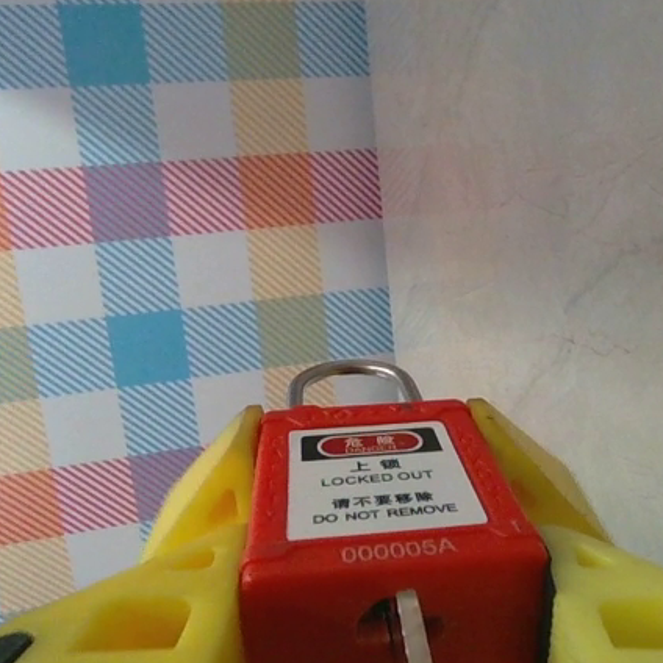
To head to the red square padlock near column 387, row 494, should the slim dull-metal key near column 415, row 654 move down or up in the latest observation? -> Up
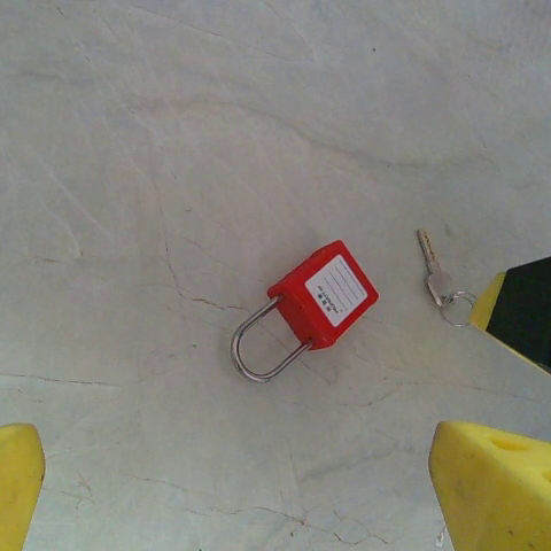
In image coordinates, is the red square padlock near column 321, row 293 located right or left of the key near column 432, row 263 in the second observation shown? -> Left
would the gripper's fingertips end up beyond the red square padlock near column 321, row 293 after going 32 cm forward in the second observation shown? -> Yep
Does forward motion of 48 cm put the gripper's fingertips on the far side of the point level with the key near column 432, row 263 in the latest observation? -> Yep
